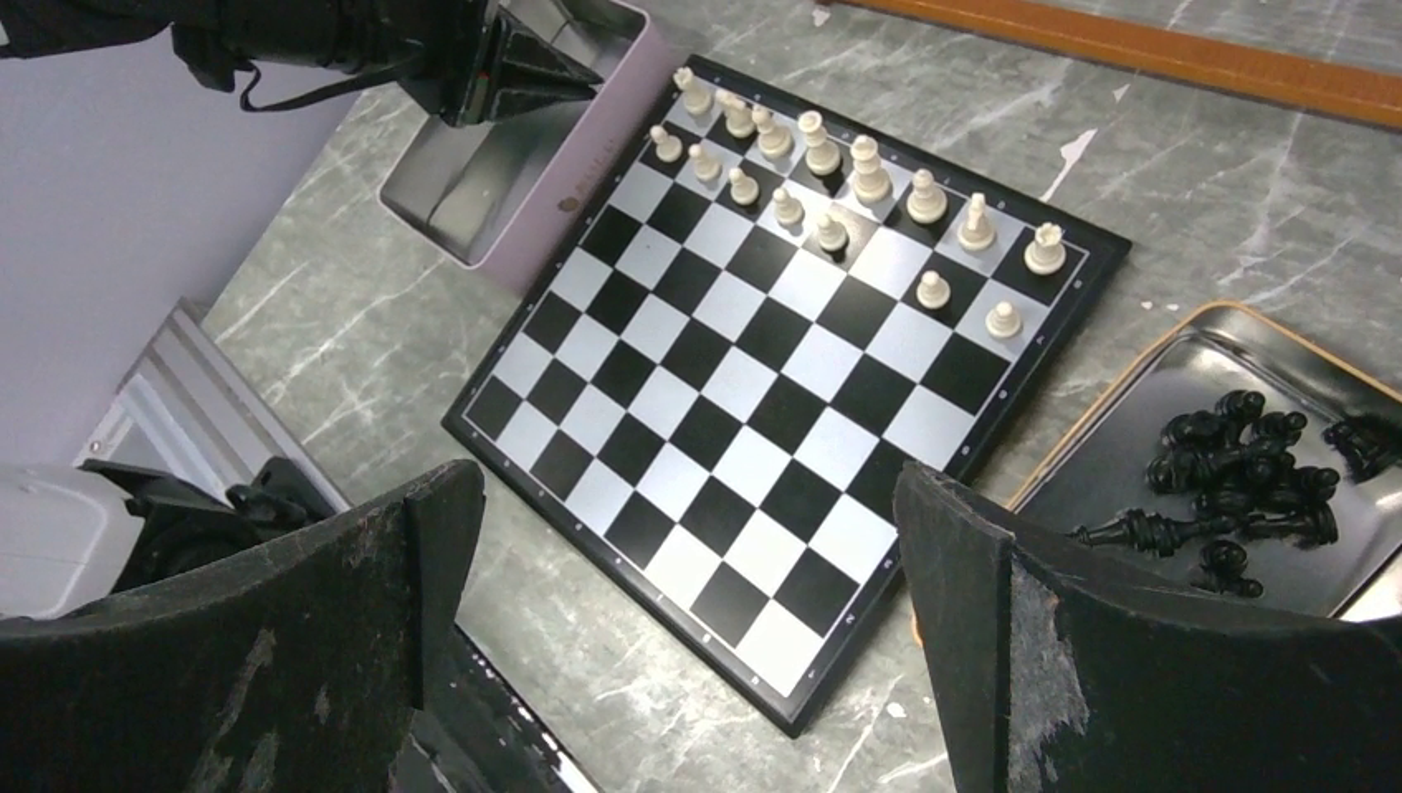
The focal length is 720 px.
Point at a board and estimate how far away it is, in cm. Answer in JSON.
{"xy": [718, 380], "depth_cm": 39.0}
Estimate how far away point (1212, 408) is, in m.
0.317
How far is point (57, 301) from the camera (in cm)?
52.8
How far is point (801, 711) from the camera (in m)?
0.334
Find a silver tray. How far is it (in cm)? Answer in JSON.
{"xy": [1229, 351], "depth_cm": 31.8}
